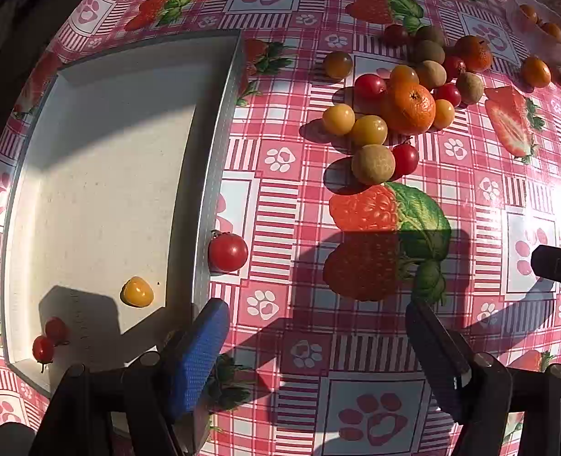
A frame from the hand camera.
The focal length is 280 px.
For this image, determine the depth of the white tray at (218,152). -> 170 mm
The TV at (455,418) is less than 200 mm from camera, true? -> There isn't a TV in this view.
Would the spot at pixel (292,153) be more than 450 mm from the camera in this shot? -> no
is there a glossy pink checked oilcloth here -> yes
